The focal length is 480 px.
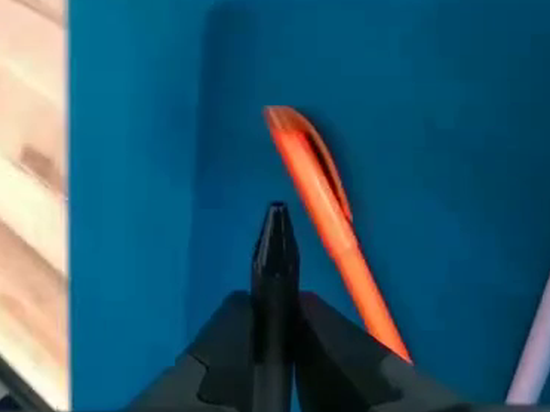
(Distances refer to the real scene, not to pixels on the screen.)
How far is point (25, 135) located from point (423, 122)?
0.739 ft

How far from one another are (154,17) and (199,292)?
5.16 inches

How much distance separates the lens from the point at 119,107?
0.183m

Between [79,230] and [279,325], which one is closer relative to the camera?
[279,325]

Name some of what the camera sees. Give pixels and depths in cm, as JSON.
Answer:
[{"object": "black pen", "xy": [270, 261], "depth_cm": 9.5}]

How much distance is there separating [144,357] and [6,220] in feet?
0.484

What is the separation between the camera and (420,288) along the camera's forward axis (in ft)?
0.648

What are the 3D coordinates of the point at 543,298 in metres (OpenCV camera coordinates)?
(0.095, 0.033, 0.178)

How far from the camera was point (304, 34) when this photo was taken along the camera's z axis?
201 mm

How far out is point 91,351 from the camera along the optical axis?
192 millimetres

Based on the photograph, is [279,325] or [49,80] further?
[49,80]

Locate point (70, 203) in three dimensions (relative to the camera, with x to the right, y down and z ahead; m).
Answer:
(-0.074, -0.001, 0.169)

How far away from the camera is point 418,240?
19.5cm

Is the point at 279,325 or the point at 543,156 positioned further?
the point at 543,156

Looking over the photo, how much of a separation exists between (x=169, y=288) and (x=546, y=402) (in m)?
0.166

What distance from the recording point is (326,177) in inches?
7.96

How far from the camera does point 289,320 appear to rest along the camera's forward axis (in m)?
0.094

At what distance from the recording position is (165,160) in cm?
21.5
